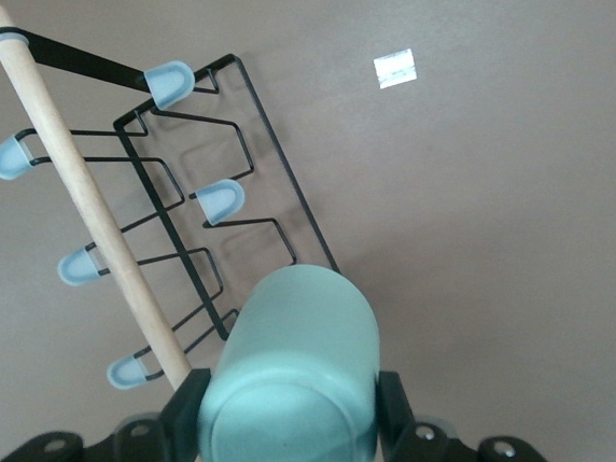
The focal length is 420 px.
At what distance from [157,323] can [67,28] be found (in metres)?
0.318

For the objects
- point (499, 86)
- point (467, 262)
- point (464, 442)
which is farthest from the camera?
point (464, 442)

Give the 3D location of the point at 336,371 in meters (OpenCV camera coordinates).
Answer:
(0.008, 0.041, 0.121)

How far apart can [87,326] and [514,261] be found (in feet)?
1.391

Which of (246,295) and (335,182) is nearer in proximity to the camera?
(335,182)

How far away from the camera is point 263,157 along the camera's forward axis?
373 mm

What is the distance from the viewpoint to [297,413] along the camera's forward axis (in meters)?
0.119

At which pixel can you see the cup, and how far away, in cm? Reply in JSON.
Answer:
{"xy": [296, 382], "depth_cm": 11.8}

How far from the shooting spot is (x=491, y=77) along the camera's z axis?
0.325 m

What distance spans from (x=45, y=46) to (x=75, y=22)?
0.668 feet

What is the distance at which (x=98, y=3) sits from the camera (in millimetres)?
378

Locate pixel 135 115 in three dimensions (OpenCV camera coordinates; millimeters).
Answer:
(-156, -104, 384)

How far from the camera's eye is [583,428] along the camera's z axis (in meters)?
0.359

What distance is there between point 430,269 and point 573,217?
0.403 feet

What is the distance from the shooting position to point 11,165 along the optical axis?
24.5 cm

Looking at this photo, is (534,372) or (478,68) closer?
(478,68)

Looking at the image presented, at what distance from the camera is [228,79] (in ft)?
1.200

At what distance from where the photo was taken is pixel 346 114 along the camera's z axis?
13.89 inches
